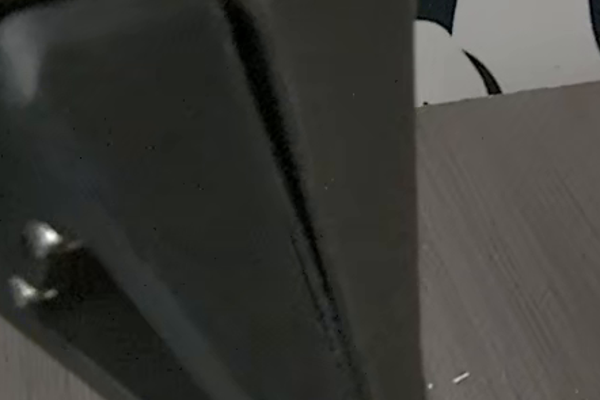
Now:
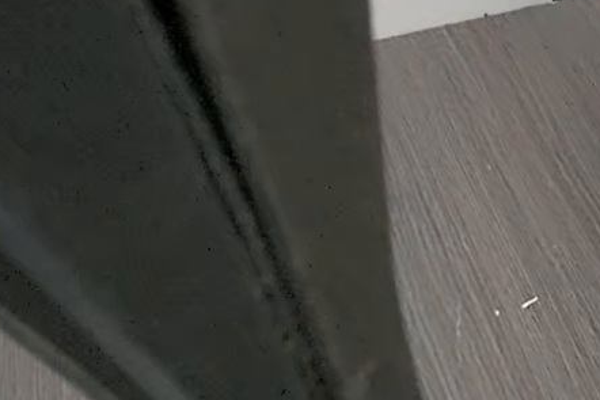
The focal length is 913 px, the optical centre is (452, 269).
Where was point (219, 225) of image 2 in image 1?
[305, 297]
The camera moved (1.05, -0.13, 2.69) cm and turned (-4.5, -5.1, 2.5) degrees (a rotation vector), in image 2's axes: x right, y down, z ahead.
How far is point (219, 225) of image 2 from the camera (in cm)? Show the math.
Same point in image 1: (305, 297)
Lens distortion: small
With the camera's turn undone = (305, 297) rotated by (4.5, 5.1, -2.5) degrees = (387, 230)
Shift in x = 387 - 219 = 168 px
Pixels from centre = 387 - 452 = -65 px
Depth = (focal length * move right - pixels from centre * move ahead) / shift = (913 * 1.05 - (-65) * 2.69) / 168 = (958.65 - (-174.85)) / 168 = 1133.5 / 168 = 6.7 cm
